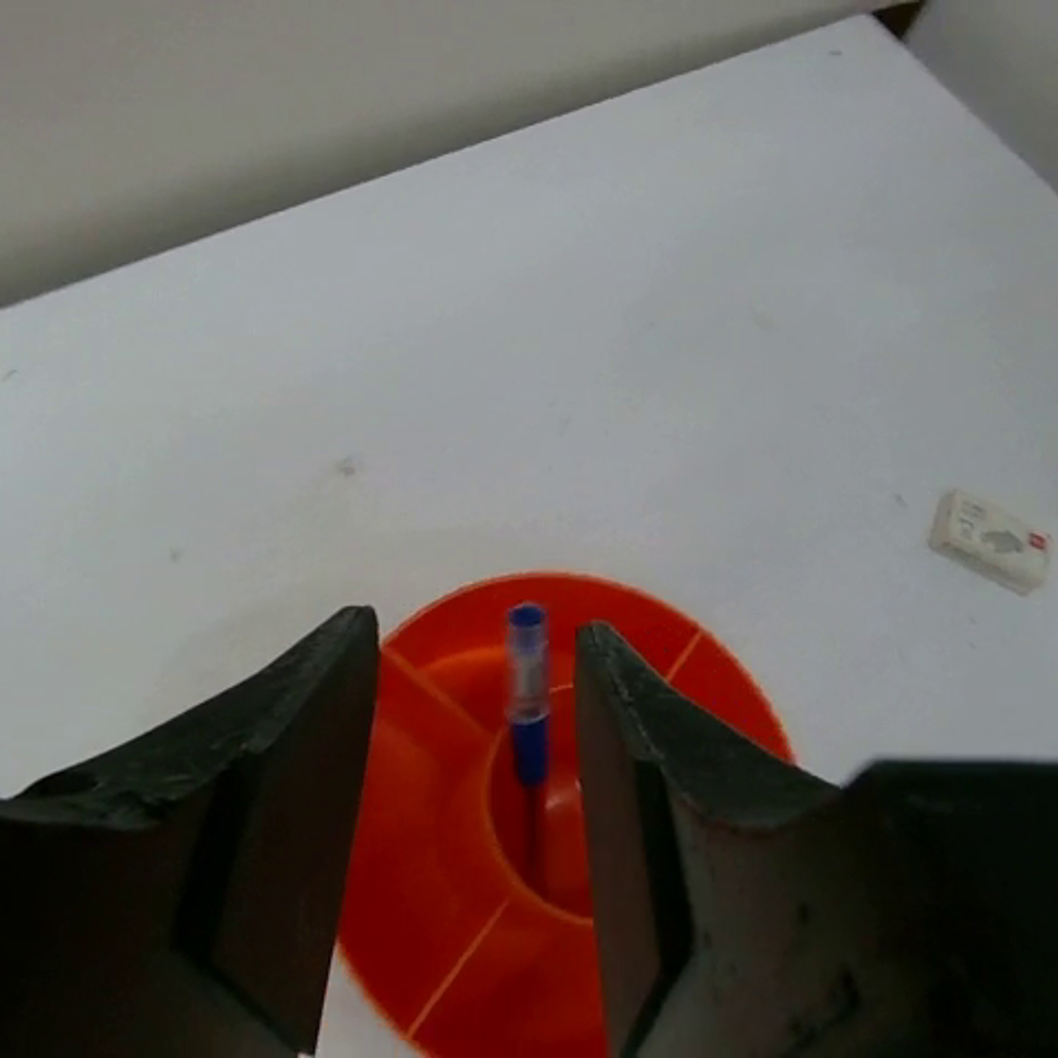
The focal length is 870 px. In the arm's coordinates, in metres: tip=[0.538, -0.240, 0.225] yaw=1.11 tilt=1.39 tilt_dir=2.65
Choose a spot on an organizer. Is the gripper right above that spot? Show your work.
Organizer: at (461, 860)
Going straight down, the gripper lands at: (405, 787)
Gap right in the image: about 0.016 m
Gap up in the image: about -0.021 m
Image right, in the arm's axes = (cos(yaw), sin(yaw)) = (cos(1.11), sin(1.11)) = (0.445, 0.896)
Image up, in the arm's axes = (-sin(yaw), cos(yaw)) = (-0.896, 0.445)
Move = gap right * image right + gap up * image up = 0.016 * (0.445, 0.896) + (-0.021) * (-0.896, 0.445) = (0.026, 0.005) m
Target = tip + move = (0.538, -0.240) + (0.026, 0.005) = (0.564, -0.235) m
Length of the move = sqrt(0.026^2 + 0.005^2) = 0.026 m
Lined up (within 0.02 m)? 0.026 >= 0.02, so no
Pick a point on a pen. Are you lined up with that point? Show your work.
Pen: at (527, 684)
Going straight down, the gripper lands at: (405, 787)
Gap right in the image: about 0.026 m
Gap up in the image: about 0.016 m
Image right, in the arm's axes = (cos(yaw), sin(yaw)) = (cos(1.11), sin(1.11)) = (0.445, 0.896)
Image up, in the arm's axes = (-sin(yaw), cos(yaw)) = (-0.896, 0.445)
Move = gap right * image right + gap up * image up = 0.026 * (0.445, 0.896) + 0.016 * (-0.896, 0.445) = (-0.003, 0.030) m
Target = tip + move = (0.538, -0.240) + (-0.003, 0.030) = (0.535, -0.210) m
Length of the move = sqrt((-0.003)^2 + 0.030^2) = 0.030 m
Lined up (within 0.02 m)? 0.030 >= 0.02, so no
